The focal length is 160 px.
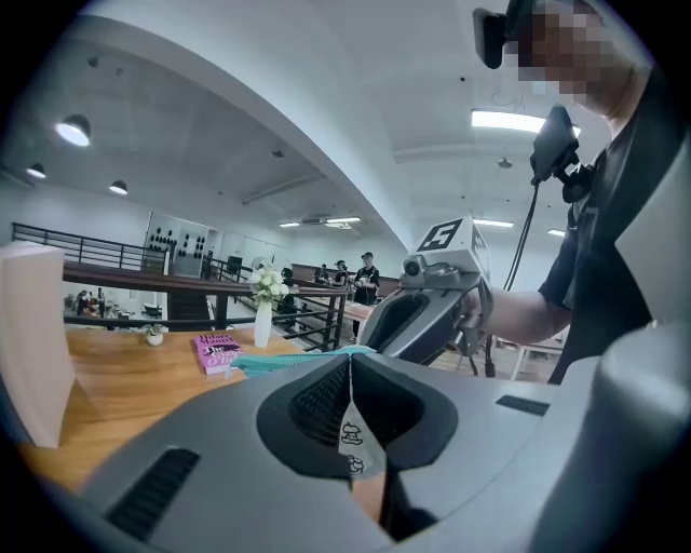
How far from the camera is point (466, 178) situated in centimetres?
252.7

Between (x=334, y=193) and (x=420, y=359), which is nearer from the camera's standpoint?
(x=420, y=359)

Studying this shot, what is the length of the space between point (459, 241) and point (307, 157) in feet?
5.077

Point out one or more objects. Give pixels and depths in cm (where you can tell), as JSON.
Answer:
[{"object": "white box", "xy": [30, 346]}, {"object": "book", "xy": [218, 352], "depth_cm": 46.6}]

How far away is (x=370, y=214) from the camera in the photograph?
2310mm

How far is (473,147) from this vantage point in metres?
1.737

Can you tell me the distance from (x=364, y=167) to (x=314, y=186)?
8.093ft

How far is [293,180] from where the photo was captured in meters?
3.548

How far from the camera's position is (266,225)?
213.44 inches

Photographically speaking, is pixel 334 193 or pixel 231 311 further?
pixel 334 193

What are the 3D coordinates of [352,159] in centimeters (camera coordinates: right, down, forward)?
(6.2, -125.1, 155.1)

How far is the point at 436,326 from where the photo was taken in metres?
0.123

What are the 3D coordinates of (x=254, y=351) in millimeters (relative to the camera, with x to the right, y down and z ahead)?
(-397, 330, 610)

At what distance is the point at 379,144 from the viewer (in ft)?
6.748

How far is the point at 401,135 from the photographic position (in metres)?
2.103

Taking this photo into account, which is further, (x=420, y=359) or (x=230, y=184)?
(x=230, y=184)

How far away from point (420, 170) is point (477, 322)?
3.555m

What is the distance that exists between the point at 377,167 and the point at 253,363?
262.0 centimetres
